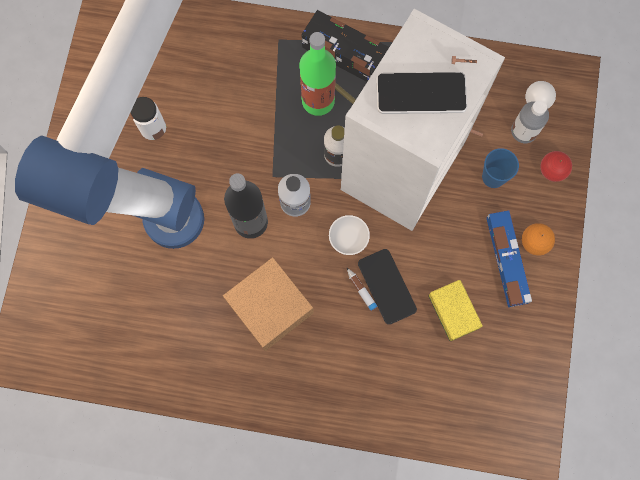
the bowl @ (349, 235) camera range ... 1.85 m.
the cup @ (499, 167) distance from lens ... 1.88 m.
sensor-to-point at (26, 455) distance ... 2.53 m.
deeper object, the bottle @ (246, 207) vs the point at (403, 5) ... The point at (403, 5).
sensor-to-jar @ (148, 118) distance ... 1.79 m.
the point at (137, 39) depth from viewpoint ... 1.26 m.
